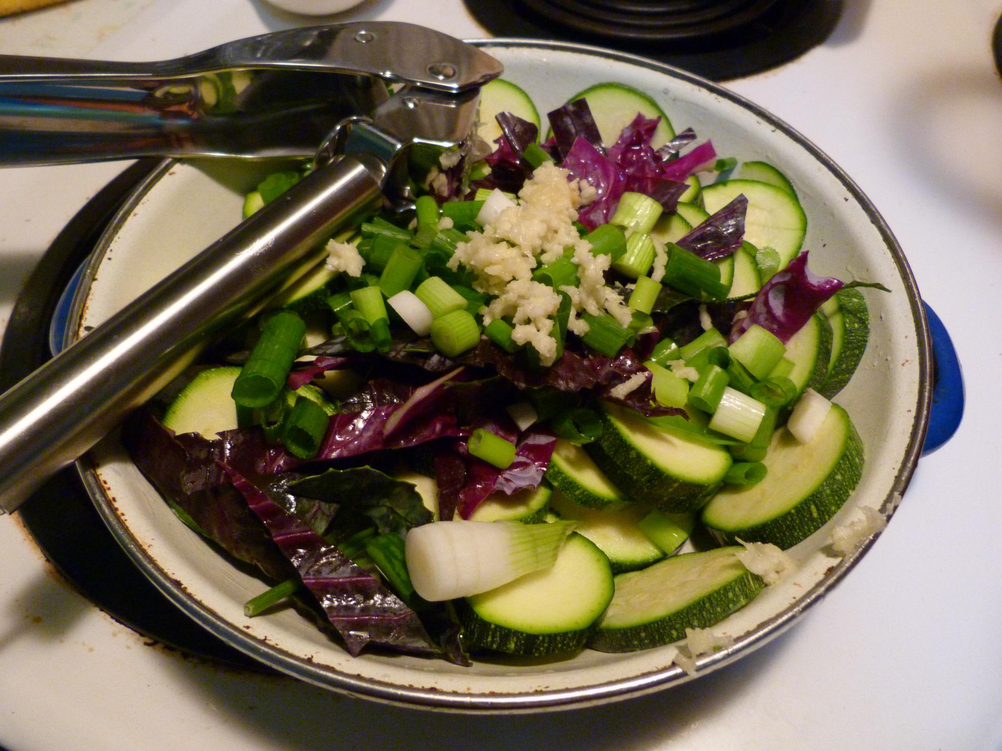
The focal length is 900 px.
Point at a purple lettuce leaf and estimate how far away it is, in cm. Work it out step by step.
Position in the image: (340, 583)
Opposite edges: (227, 471), (436, 653)
Apparent size = sqrt((436 - 227)^2 + (653 - 471)^2) = 277 px
Physical size: about 7.4 cm
Depth = focal length * physical size / apparent size = 900 * 7.4 / 277 = 24.0 cm
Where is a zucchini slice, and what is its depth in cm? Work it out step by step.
Position in the image: (674, 599)
Opposite edges: (588, 643), (746, 569)
Apparent size = sqrt((746 - 588)^2 + (643 - 569)^2) = 174 px
Physical size: about 4.7 cm
Depth = focal length * physical size / apparent size = 900 * 4.7 / 174 = 24.3 cm
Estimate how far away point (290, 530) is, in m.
0.24
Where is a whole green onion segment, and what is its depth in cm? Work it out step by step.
Position in the image: (269, 361)
Opposite edges: (245, 406), (295, 314)
Apparent size = sqrt((295 - 245)^2 + (406 - 314)^2) = 105 px
Physical size: about 3.0 cm
Depth = focal length * physical size / apparent size = 900 * 3.0 / 105 = 25.7 cm
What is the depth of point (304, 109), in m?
0.31
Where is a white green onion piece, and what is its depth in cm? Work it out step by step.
Position in the image: (478, 554)
Opposite edges: (408, 566), (570, 532)
Apparent size = sqrt((570 - 408)^2 + (566 - 532)^2) = 166 px
Physical size: about 4.3 cm
Depth = focal length * physical size / apparent size = 900 * 4.3 / 166 = 23.3 cm
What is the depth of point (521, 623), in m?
0.24
